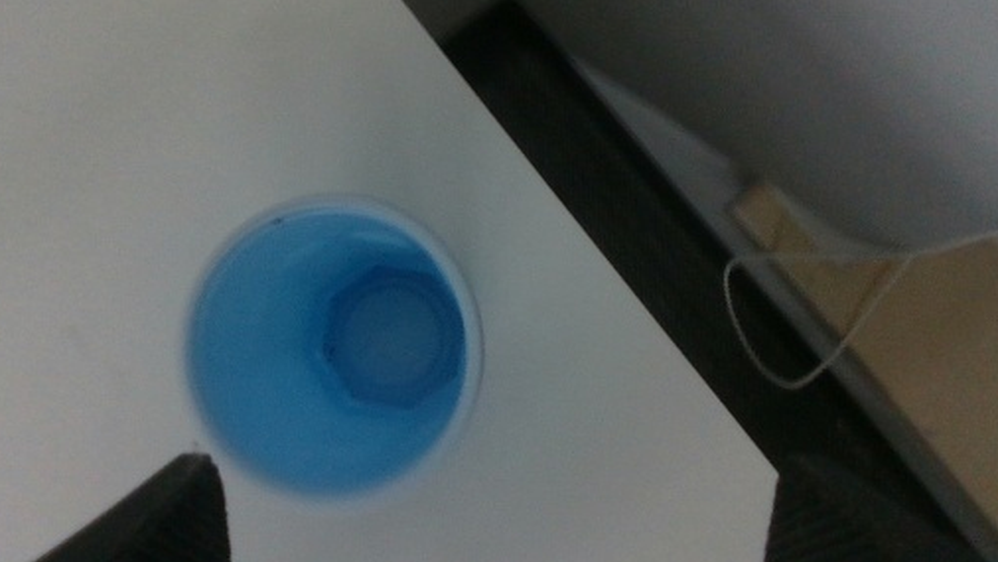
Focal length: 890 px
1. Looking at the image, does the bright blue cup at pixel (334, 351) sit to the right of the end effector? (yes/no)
no
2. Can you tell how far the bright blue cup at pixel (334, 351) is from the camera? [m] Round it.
0.27
